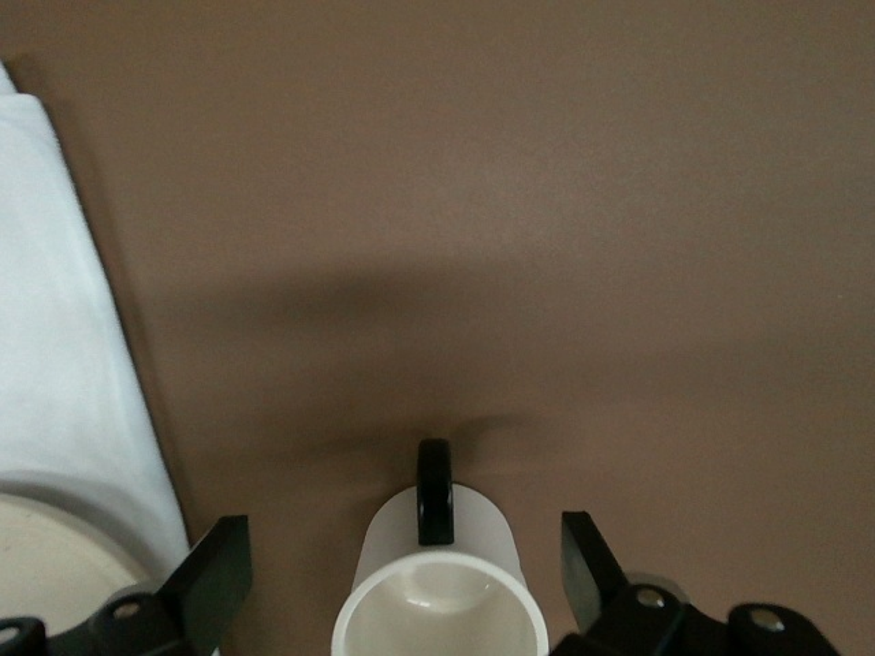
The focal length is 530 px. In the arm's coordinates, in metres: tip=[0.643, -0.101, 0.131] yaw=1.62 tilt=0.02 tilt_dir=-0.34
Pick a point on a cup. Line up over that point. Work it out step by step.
Cup: at (439, 586)
Spot straight below the gripper: (420, 403)
Offset right in the picture ~ 0.009 m
Offset up in the picture ~ -0.112 m
Picture right, in the arm's axes = (cos(yaw), sin(yaw)) = (cos(1.62), sin(1.62)) = (-0.049, 0.999)
Picture up, in the arm's axes = (-sin(yaw), cos(yaw)) = (-0.999, -0.049)
Move = offset right * picture right + offset up * picture up = 0.009 * (-0.049, 0.999) + (-0.112) * (-0.999, -0.049) = (0.111, 0.014) m
New position = tip + move = (0.643, -0.101) + (0.111, 0.014) = (0.754, -0.087) m
Length of the move = sqrt(0.111**2 + 0.014**2) = 0.112 m
Already lined up (within 0.02 m)? 0.112 >= 0.02, so no
